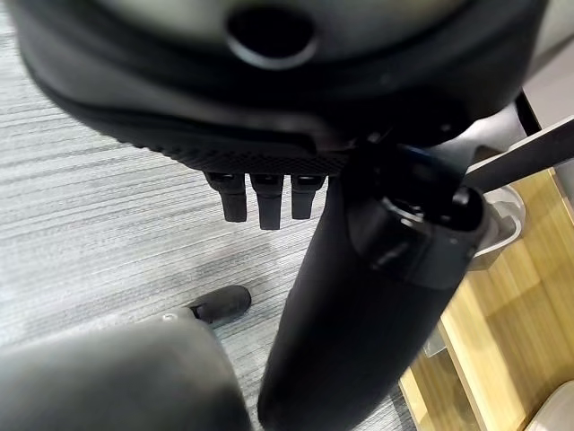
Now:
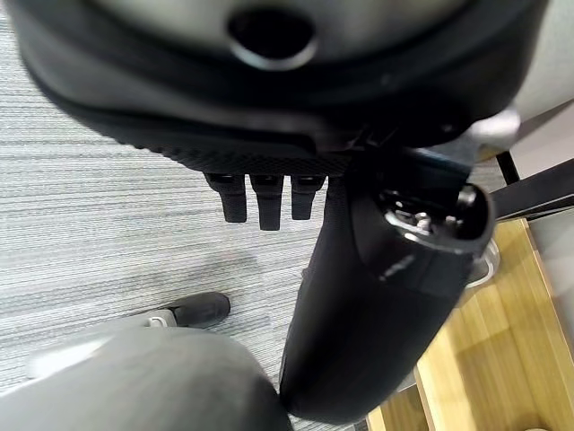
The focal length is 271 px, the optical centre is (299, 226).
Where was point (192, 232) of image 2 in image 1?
[200, 228]
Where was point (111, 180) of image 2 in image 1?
[110, 187]
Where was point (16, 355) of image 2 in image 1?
hidden
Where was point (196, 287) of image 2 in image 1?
[214, 283]
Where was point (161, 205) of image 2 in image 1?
[165, 205]
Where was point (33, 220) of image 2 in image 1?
[43, 241]
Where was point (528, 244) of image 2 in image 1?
[556, 192]
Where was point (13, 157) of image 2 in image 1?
[9, 181]
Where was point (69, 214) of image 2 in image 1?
[76, 229]
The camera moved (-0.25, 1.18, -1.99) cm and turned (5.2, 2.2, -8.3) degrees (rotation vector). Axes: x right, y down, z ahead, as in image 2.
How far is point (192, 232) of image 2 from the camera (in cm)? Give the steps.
Match in image 1: (200, 228)
Lens distortion: small
Corrected for the turn = (200, 228) rotated by (-5.2, -2.2, 8.3) degrees = (187, 237)
Shift in x = 187 - 192 = -5 px, too small to triangulate
Estimated depth: about 55.4 cm
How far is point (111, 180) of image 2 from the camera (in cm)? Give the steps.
Match in image 1: (110, 187)
Lens distortion: small
Corrected for the turn = (110, 187) rotated by (-5.2, -2.2, 8.3) degrees = (103, 183)
Shift in x = 103 - 111 = -8 px, too small to triangulate
Estimated depth: about 52.7 cm
